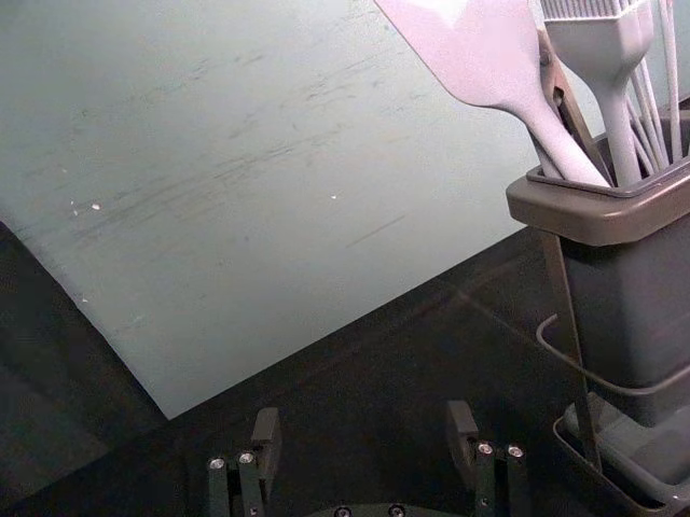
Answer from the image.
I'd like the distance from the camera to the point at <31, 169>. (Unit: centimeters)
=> 54.7 cm
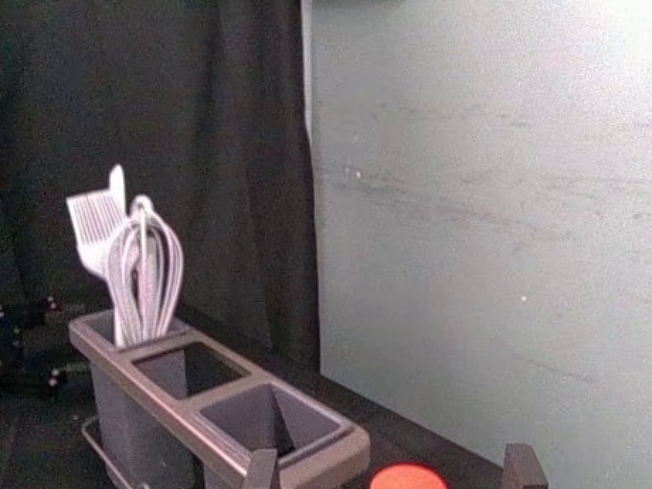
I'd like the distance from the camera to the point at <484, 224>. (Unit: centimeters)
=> 76.9 cm
